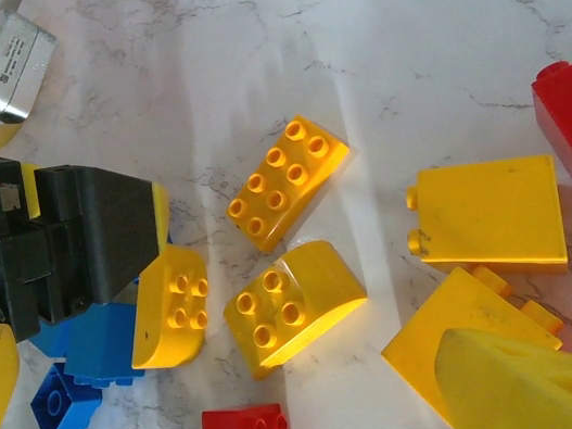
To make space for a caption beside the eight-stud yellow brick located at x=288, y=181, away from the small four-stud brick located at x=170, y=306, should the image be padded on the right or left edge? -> right
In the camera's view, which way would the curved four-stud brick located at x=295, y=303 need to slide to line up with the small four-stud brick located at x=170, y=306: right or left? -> left
